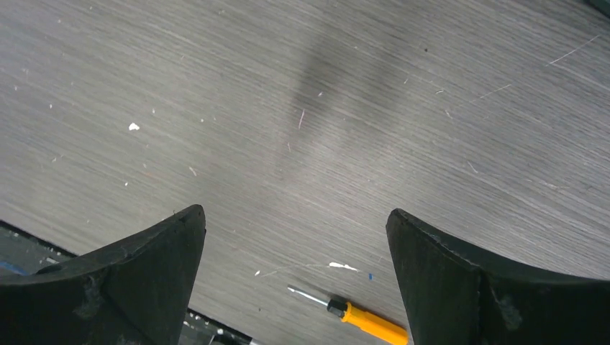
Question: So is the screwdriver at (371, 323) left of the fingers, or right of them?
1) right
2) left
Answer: 1

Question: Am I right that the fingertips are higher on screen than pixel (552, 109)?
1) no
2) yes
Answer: 1

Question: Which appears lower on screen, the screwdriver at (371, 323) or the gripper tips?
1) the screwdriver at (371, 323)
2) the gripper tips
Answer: 1

